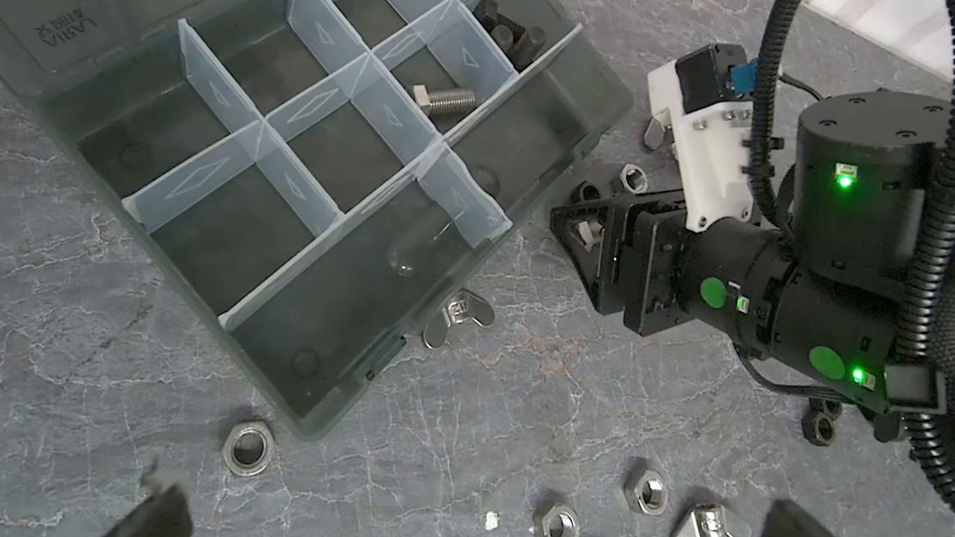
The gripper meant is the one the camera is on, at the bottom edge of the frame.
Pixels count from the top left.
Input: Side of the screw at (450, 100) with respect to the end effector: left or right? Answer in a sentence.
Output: With respect to the fingers, the screw at (450, 100) is located on the left.
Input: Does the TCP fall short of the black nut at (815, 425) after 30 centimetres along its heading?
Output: no
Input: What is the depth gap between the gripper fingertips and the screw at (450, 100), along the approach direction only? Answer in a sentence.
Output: Measured along the approach axis, the fingertips are short of the screw at (450, 100) by 31.5 centimetres.
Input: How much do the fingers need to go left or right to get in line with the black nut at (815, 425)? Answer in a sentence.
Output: The horizontal offset in the image from the tool tip to the black nut at (815, 425) is 25.9 centimetres to the right.
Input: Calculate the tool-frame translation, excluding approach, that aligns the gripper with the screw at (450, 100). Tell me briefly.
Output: Move 1.0 centimetres to the left and 3.3 centimetres down.
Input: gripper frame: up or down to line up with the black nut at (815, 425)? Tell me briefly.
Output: Go down.
